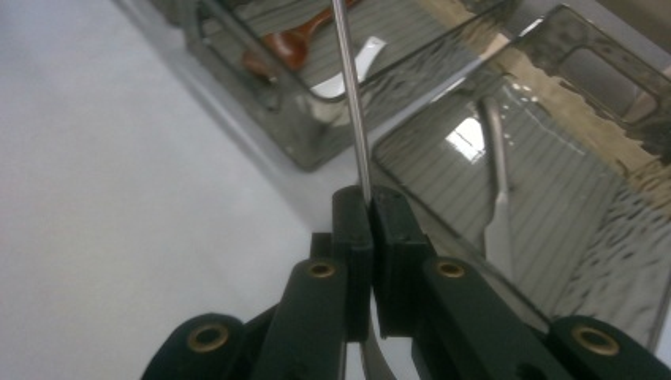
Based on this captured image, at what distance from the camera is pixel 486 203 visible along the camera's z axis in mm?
265

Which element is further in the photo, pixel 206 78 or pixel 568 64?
pixel 568 64

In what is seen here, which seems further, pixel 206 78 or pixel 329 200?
pixel 206 78

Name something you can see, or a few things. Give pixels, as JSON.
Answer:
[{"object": "thin metal utensil", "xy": [353, 103]}]

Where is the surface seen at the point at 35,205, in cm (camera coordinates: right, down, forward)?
(-17.2, 0.8, 19.6)

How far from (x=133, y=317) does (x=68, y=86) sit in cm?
16.8

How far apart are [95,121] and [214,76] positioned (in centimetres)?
8.5

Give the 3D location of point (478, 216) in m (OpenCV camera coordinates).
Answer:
(0.109, 0.019, 0.258)

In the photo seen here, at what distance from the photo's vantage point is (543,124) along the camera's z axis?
0.324 meters

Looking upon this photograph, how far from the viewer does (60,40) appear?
250 millimetres

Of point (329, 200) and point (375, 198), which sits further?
point (329, 200)

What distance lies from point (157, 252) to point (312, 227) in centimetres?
9.3

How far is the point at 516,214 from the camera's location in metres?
0.267

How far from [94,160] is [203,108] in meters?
0.078

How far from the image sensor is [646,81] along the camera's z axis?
278mm

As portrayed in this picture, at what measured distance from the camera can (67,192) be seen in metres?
0.203

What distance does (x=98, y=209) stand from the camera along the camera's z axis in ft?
0.663

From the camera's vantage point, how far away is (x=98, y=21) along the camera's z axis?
265 millimetres
